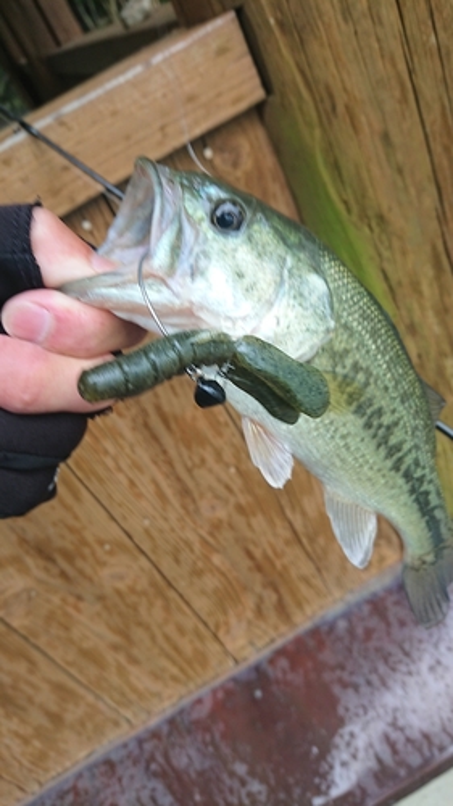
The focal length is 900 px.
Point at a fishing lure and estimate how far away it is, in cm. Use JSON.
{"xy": [231, 360], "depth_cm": 26.1}
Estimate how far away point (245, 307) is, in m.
0.329
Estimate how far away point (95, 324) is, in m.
0.298
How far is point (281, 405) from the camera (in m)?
0.279
